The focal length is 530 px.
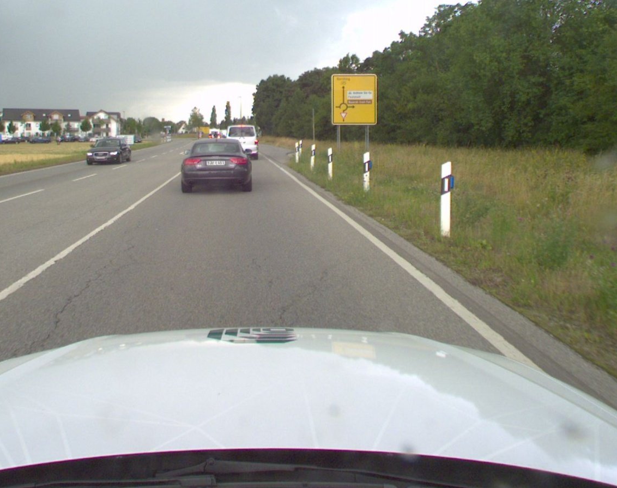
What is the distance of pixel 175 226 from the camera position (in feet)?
28.1

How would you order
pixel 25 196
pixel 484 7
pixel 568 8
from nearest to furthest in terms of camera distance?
1. pixel 25 196
2. pixel 568 8
3. pixel 484 7

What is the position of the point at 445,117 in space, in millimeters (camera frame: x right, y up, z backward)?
(8359, 7825, -33336)

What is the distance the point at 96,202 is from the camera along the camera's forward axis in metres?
11.6

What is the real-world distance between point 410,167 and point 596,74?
27.2ft

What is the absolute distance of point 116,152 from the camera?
27.4 meters

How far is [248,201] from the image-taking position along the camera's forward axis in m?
11.6

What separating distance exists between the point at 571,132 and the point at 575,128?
25 cm

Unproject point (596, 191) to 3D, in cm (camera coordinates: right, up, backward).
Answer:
(513, 103, -1028)

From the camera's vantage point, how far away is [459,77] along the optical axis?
2523 centimetres

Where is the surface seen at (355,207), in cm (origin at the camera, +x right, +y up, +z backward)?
(87, 75, -1073)

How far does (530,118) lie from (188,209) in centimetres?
2003

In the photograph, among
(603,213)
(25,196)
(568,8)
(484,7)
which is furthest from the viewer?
(484,7)

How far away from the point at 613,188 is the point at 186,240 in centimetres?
916

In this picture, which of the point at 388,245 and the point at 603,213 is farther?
the point at 603,213

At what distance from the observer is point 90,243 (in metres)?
7.25

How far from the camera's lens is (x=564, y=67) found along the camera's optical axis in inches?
931

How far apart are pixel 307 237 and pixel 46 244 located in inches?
145

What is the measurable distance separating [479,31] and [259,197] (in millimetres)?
16258

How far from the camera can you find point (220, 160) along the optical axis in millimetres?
12533

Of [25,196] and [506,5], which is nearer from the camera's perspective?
[25,196]

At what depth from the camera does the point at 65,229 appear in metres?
8.37

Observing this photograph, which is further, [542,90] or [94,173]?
[542,90]
